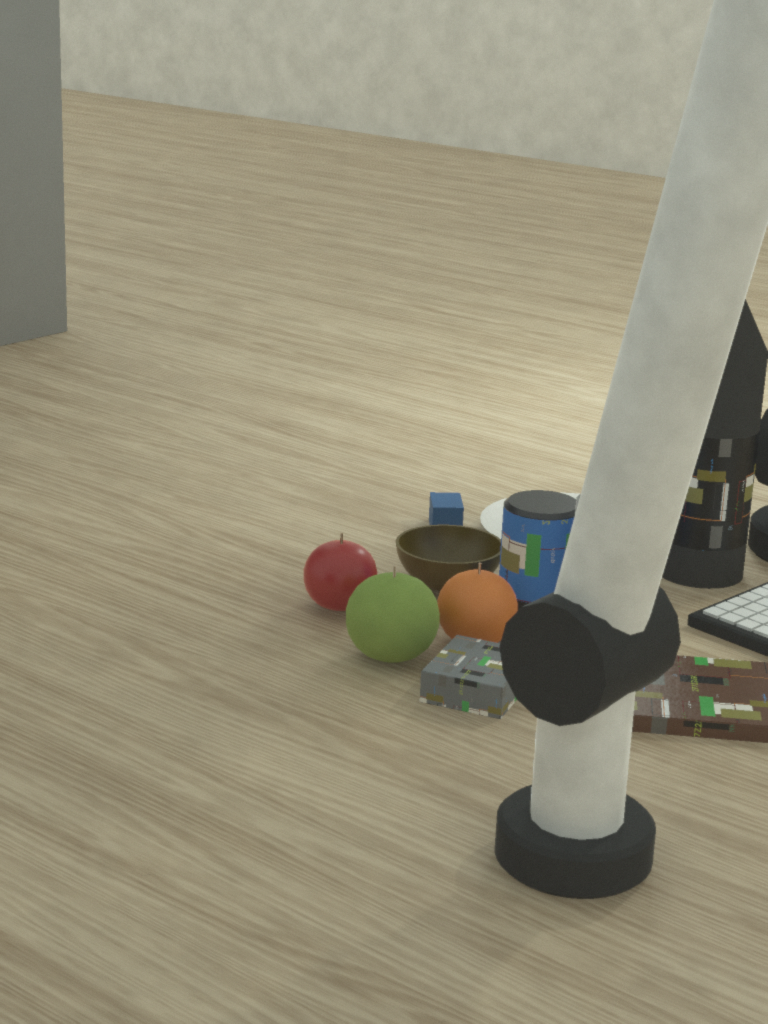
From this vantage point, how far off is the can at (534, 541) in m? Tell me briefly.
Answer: The depth is 1.62 m.
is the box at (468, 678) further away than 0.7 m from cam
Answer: yes
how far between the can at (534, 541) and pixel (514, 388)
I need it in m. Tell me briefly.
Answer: About 0.82 m, straight-line.
